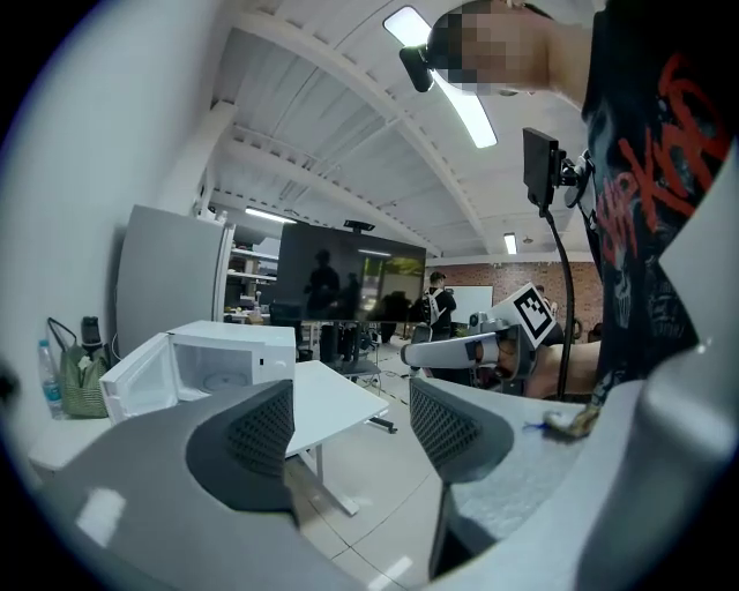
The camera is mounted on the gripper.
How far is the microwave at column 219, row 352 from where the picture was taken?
about 59.2 cm

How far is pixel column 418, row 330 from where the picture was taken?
about 243.9 cm

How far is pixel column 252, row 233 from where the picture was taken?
about 344.3 cm

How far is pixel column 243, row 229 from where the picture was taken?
about 315.6 cm

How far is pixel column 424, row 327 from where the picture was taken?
about 239.8 cm

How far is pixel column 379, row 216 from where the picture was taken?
about 313.4 cm

